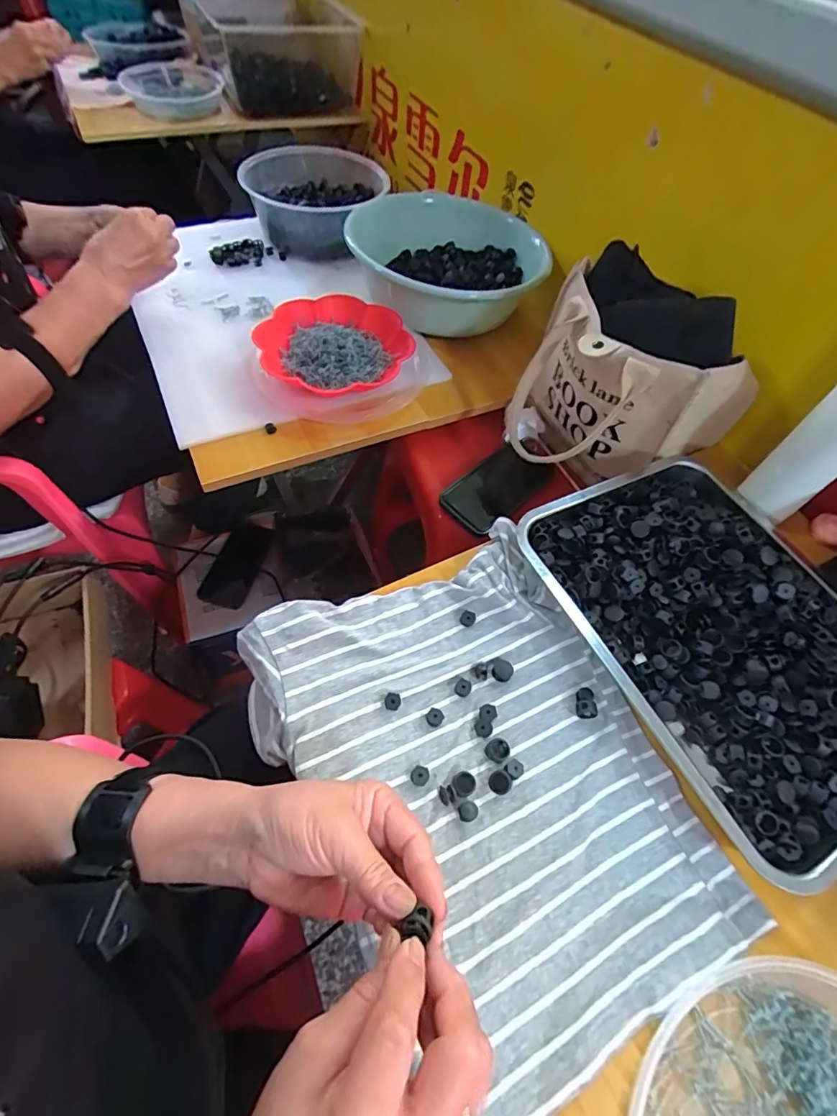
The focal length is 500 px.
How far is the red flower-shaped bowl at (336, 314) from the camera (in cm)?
68.0
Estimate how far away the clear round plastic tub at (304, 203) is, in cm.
84.3
